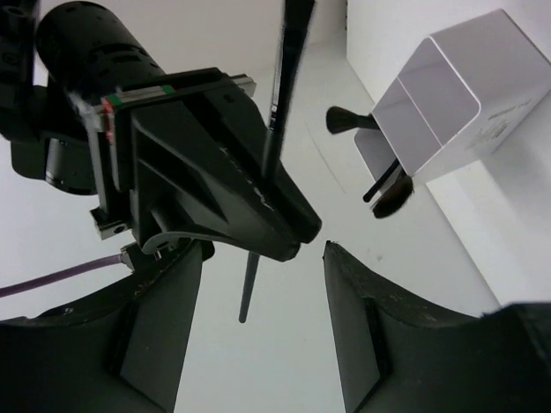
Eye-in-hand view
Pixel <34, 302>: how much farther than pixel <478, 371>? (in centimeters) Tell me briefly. The camera's distance to pixel <34, 302> is greater than its distance to pixel <478, 371> by 55.7 cm.
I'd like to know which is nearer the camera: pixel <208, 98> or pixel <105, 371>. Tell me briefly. Of pixel <208, 98> and pixel <105, 371>, nearest the camera position is pixel <105, 371>.
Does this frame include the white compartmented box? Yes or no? yes
